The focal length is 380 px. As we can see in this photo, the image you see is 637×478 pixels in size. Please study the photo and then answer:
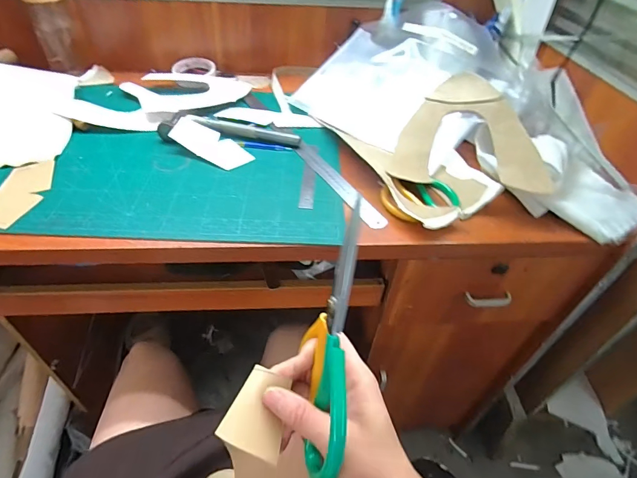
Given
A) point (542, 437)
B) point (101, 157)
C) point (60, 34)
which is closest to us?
point (101, 157)

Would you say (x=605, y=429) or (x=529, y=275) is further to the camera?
(x=605, y=429)

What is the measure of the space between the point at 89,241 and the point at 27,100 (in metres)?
0.398

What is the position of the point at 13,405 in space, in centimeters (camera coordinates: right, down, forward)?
(-65.4, 35.6, 78.3)

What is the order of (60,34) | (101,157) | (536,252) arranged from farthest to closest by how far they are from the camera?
(60,34) → (101,157) → (536,252)

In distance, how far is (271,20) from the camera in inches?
31.77

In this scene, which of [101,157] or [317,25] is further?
[317,25]

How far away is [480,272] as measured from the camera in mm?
550

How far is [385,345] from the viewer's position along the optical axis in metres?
0.673

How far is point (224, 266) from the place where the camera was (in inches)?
22.27

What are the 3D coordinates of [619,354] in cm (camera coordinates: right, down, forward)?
(75.4, 29.1, 97.0)

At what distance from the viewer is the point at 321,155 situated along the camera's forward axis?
629mm

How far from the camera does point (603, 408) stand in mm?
1029

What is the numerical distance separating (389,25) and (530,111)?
34.9 cm

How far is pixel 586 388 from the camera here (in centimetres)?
105.3

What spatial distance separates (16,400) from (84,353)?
178mm

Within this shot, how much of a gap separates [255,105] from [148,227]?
1.211ft

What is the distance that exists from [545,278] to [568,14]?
0.444 meters

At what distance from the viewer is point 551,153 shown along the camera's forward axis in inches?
21.83

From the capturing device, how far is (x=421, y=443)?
3.269 feet

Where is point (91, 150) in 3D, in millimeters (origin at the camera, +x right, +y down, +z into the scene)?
(-365, -141, 592)

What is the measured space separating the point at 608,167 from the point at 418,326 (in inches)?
14.19

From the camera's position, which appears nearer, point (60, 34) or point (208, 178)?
point (208, 178)
